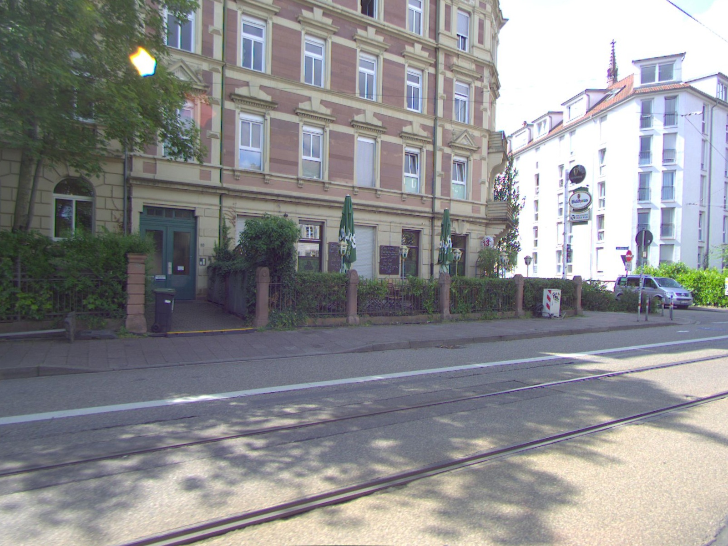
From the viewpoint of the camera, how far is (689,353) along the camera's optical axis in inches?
371

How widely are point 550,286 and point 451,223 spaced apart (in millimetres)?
6999

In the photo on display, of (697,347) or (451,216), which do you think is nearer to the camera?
(697,347)

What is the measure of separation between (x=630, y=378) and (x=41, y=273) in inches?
422

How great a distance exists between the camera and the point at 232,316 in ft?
40.2

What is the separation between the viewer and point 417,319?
1381 cm

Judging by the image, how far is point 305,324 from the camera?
11387mm

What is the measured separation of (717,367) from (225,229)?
47.2 ft

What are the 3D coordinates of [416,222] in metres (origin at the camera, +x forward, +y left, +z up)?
(21.36, -2.46, 2.29)

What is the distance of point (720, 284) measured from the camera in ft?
93.3

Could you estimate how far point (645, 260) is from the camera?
1398 inches

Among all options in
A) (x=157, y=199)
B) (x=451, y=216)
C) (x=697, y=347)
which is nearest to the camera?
(x=697, y=347)

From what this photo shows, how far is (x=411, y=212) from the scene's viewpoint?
2101cm

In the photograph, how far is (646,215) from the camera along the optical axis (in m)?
35.5

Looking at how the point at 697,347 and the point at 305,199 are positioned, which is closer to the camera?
the point at 697,347

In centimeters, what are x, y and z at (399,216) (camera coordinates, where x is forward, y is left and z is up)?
(2078, -161, 251)

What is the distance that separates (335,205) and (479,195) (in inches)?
336

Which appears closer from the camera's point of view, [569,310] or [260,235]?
[260,235]

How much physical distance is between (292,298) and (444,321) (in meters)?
4.71

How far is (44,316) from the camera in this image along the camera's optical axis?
873cm

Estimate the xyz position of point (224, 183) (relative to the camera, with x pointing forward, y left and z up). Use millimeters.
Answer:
(16380, 5167, 3196)

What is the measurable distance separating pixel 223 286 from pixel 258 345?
5037 millimetres

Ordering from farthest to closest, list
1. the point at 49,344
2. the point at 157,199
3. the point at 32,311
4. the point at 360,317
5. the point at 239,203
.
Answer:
the point at 239,203
the point at 157,199
the point at 360,317
the point at 32,311
the point at 49,344
